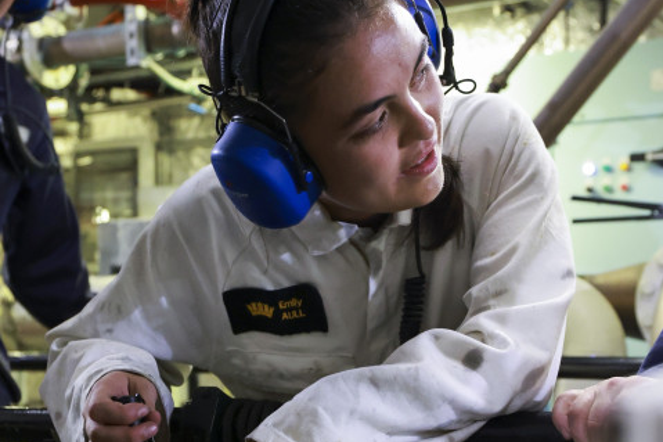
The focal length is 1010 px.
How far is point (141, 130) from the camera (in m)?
2.82
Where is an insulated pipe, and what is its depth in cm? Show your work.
Pixel: (105, 43)
Opposite edges: (39, 51), (180, 32)
Apparent span = sqrt((180 - 39)^2 + (51 - 32)^2) = 142 px
Actual span ≈ 29.0 cm
Depth = focal length * actual span / apparent span = 1010 * 29.0 / 142 = 206.3 cm
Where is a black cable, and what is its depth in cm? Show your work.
Pixel: (413, 295)
Opposite edges: (409, 340), (418, 222)
Apparent span = sqrt((418 - 409)^2 + (340 - 222)^2) = 118 px
Actual span ≈ 11.6 cm
Depth = focal length * actual span / apparent span = 1010 * 11.6 / 118 = 99.3 cm
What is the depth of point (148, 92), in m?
2.71
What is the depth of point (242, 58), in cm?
91.8
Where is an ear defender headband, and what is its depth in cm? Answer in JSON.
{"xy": [252, 142], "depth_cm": 92.2}
